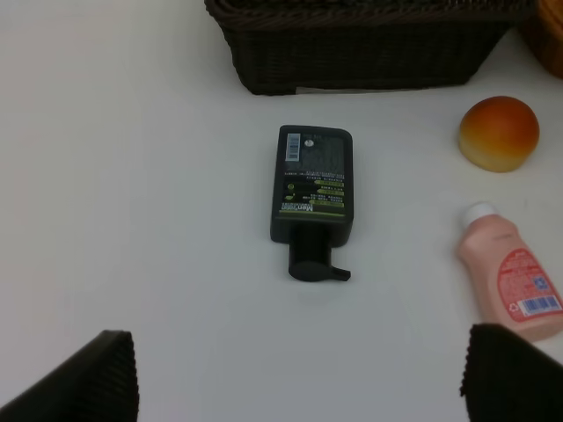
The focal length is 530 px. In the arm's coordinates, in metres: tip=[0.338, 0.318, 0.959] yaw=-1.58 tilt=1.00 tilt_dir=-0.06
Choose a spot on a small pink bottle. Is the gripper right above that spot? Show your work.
Small pink bottle: pixel (519, 298)
Going straight down, the gripper lands: below the image
Gap right in the image ≈ 0.179 m
Gap up in the image ≈ 0.117 m
Image right, in the arm's axes = (cos(yaw), sin(yaw)) = (cos(-1.58), sin(-1.58)) = (-0.009, -1.000)
Image up, in the arm's axes = (-sin(yaw), cos(yaw)) = (1.000, -0.009)
Move = gap right × image right + gap up × image up = 0.179 × (-0.009, -1.000) + 0.117 × (1.000, -0.009) = (0.115, -0.180) m
Target = tip + move = (0.338, 0.318) + (0.115, -0.180) = (0.453, 0.138) m
Distance to move = √(0.115² + (-0.180)²) = 0.214 m
Lined up (within 0.02 m)? 0.214 ≥ 0.02, so no
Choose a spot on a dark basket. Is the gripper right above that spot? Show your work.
Dark basket: pixel (290, 44)
Going straight down, the gripper lands: below the image
Gap right in the image ≈ 0.019 m
Gap up in the image ≈ 0.343 m
Image right, in the arm's axes = (cos(yaw), sin(yaw)) = (cos(-1.58), sin(-1.58)) = (-0.009, -1.000)
Image up, in the arm's axes = (-sin(yaw), cos(yaw)) = (1.000, -0.009)
Move = gap right × image right + gap up × image up = 0.019 × (-0.009, -1.000) + 0.343 × (1.000, -0.009) = (0.343, -0.022) m
Target = tip + move = (0.338, 0.318) + (0.343, -0.022) = (0.681, 0.296) m
Distance to move = √(0.343² + (-0.022)²) = 0.344 m
Lined up (within 0.02 m)? 0.344 ≥ 0.02, so no
